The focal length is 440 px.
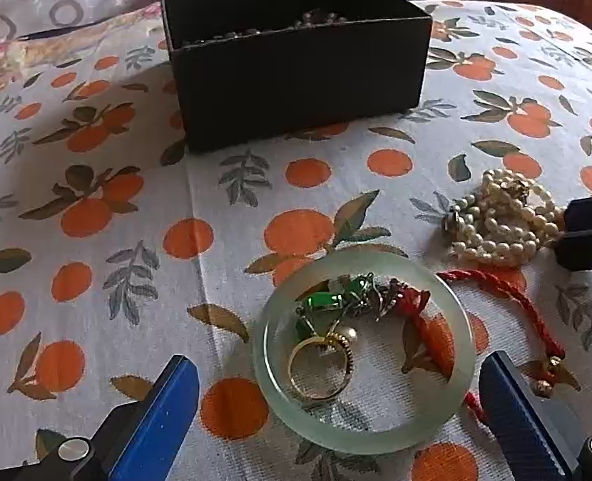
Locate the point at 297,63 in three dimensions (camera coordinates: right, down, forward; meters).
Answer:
(0.000, -0.081, 0.190)

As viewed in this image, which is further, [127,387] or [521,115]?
[521,115]

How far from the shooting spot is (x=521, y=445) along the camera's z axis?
8.3 cm

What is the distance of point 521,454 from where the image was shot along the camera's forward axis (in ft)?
0.269

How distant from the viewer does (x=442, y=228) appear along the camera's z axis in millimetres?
176

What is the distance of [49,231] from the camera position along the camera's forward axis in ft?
0.599

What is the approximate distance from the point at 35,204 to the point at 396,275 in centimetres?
17.7

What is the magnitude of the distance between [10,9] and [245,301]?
2134mm

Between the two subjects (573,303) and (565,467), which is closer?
(565,467)

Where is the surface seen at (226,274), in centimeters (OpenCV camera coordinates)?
(-2.6, 1.3, 16.4)

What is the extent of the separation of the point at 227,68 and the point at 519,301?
155mm

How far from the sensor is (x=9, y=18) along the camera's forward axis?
149.5cm

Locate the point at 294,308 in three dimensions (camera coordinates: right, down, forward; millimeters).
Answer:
(-1, 23, 147)

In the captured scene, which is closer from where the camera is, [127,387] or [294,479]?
[294,479]

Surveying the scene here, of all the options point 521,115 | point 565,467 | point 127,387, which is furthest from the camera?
point 521,115

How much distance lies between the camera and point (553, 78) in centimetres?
27.0

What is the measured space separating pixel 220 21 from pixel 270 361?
0.782ft

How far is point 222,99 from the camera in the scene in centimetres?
19.1

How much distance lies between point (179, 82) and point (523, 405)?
17.5 cm

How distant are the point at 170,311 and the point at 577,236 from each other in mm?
159

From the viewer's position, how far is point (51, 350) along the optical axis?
0.470ft

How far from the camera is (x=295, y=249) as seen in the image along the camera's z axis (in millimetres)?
171

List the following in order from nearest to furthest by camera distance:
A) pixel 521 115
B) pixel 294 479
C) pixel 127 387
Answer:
pixel 294 479, pixel 127 387, pixel 521 115
